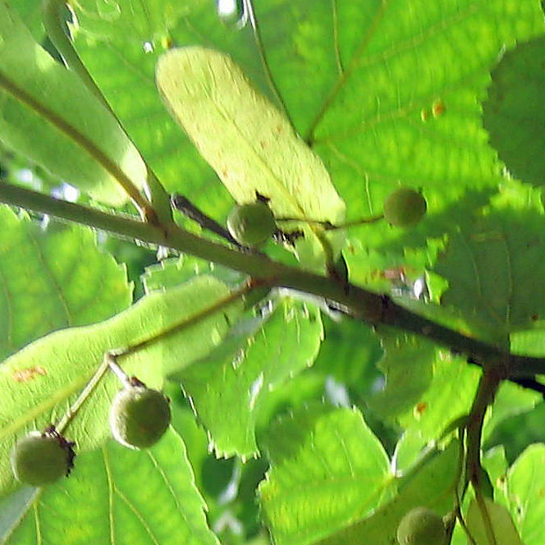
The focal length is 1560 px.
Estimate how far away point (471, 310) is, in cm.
30.0
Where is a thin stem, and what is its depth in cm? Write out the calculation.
Pixel: (146, 343)
Endpoints: (56, 426), (253, 280)
Apparent size = sqrt((253 - 56)^2 + (426 - 280)^2) = 245 px
Actual size: about 4.0 cm
Depth = focal length * actual size / apparent size = 1560 * 4.0 / 245 = 25.5 cm
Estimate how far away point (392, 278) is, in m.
0.335
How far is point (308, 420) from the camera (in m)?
0.370
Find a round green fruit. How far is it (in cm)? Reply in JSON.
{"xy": [139, 416], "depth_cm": 24.6}
